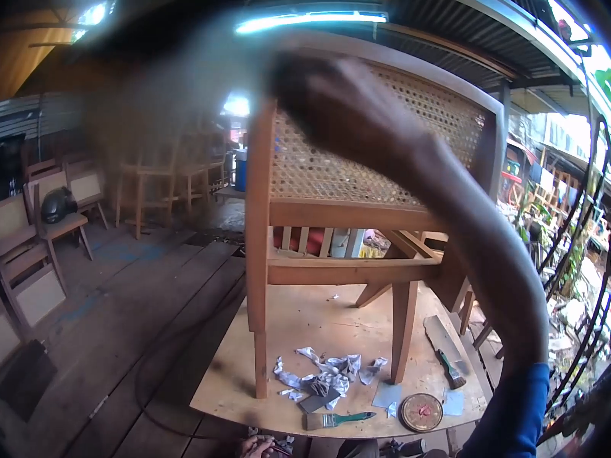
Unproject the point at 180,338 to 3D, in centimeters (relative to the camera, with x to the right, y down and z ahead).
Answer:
(-66.1, 58.9, 102.5)

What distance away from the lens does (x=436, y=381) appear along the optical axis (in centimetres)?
61.5

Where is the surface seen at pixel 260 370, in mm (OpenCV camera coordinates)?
(-119, 390, 553)

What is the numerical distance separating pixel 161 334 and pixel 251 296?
1070 millimetres

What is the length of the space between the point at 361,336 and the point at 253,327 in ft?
2.087

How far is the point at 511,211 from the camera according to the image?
10.562 feet

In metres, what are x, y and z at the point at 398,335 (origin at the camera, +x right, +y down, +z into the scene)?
(0.303, 0.339, 0.659)

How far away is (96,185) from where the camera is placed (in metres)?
1.843

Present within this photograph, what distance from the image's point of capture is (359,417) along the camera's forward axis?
1.668ft

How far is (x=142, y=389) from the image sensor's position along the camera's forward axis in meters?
0.694

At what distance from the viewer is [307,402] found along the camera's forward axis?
1.829ft

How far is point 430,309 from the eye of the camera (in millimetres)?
1021

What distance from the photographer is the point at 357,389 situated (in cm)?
61.4

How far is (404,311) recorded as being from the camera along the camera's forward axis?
0.656 meters

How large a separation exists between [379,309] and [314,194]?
0.847m

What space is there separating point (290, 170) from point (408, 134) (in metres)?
0.233

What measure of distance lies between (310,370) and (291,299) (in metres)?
0.396
